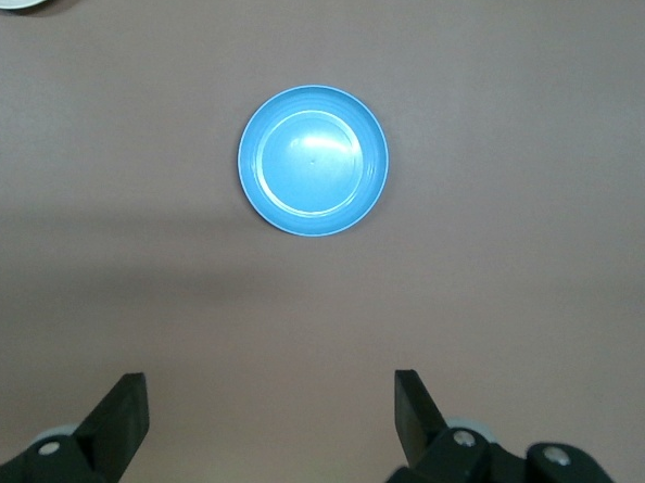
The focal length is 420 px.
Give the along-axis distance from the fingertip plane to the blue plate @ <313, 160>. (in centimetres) 41.8
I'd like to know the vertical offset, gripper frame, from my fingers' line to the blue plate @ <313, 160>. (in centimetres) up: 9.9
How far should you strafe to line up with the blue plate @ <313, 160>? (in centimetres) right: 3.3
